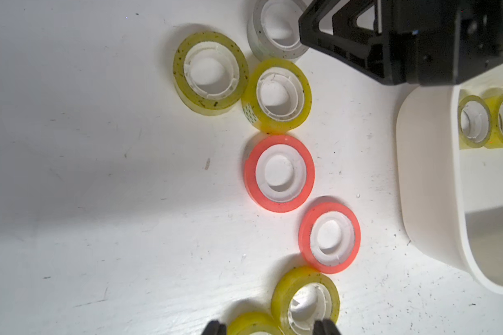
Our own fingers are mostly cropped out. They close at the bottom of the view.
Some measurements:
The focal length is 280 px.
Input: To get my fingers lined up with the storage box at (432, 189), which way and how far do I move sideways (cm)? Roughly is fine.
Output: right 11
